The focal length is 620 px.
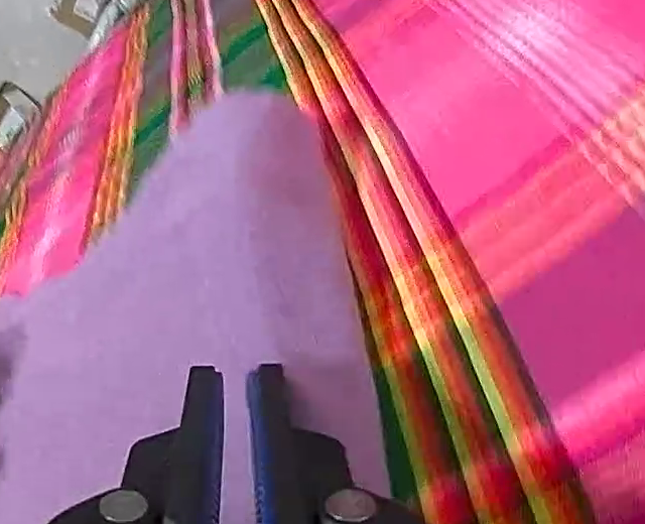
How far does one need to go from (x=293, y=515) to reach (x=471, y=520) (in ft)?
0.154

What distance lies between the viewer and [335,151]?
0.727ft

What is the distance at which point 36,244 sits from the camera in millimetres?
366

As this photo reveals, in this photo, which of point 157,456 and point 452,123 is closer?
point 157,456

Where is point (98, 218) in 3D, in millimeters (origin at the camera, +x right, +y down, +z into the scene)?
(-122, -23, 321)

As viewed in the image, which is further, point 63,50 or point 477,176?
point 63,50

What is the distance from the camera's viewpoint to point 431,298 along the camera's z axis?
151 millimetres

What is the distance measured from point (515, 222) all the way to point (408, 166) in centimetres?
4.9

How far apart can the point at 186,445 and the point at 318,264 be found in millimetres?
87

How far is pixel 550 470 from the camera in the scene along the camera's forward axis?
0.106 metres

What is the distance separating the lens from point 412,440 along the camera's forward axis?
0.422 ft

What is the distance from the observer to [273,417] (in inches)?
3.96

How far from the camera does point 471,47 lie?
20.9cm

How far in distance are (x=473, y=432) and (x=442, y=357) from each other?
22 mm

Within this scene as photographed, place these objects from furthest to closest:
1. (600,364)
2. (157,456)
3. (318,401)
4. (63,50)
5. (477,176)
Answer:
1. (63,50)
2. (477,176)
3. (318,401)
4. (600,364)
5. (157,456)

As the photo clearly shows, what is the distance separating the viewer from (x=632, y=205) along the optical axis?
0.130 m

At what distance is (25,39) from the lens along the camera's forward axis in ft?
5.721

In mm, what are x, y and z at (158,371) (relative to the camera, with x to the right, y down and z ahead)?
(-48, 33, 176)

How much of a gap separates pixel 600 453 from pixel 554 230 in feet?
0.187

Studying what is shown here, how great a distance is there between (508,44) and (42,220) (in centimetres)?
31.8

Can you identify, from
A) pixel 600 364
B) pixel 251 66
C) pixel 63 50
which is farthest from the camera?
pixel 63 50

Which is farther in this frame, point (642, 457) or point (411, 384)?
point (411, 384)

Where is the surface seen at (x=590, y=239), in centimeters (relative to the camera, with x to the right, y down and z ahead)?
(6.1, -0.4, 13.2)
